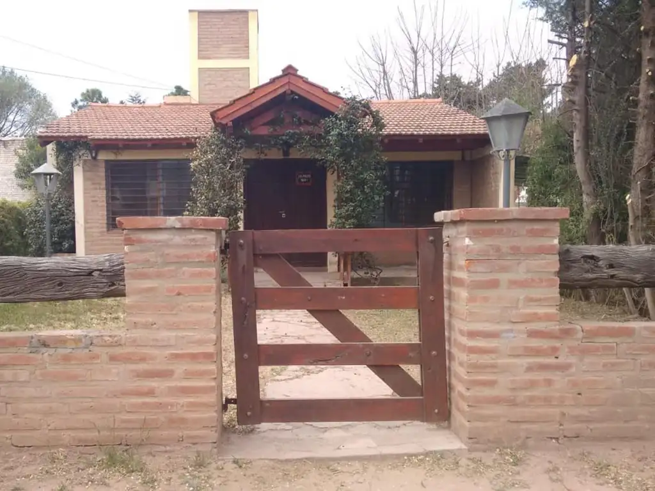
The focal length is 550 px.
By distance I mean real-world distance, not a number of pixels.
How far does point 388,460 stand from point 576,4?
809cm

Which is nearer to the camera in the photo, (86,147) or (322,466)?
(322,466)

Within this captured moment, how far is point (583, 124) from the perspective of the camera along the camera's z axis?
8.53 m

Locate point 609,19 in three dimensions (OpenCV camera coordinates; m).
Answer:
(4.21, -3.37, 8.23)

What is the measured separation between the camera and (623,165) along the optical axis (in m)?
8.27

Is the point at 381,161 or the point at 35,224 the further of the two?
the point at 35,224

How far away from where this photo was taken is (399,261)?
11.9 metres

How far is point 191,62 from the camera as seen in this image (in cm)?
1503

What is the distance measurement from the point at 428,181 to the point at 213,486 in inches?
400

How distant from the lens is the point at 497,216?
302cm

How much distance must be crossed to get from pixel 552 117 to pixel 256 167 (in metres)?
5.98

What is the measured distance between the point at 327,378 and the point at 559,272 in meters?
2.31

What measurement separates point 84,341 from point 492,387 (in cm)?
226

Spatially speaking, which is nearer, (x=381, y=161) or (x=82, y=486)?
(x=82, y=486)

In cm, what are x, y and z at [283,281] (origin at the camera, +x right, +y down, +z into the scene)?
(-27, 22, 331)

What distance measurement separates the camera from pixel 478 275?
3.04 meters

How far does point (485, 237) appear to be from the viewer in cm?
304

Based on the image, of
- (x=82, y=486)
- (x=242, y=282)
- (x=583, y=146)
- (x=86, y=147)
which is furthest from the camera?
(x=86, y=147)

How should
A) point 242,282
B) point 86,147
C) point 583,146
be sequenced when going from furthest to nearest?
1. point 86,147
2. point 583,146
3. point 242,282

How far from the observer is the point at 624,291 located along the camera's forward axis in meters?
7.50

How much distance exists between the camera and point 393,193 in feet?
39.4

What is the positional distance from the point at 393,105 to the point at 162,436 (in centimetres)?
1201

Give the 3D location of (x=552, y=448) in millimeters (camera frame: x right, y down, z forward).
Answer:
(1260, 1138, 3092)
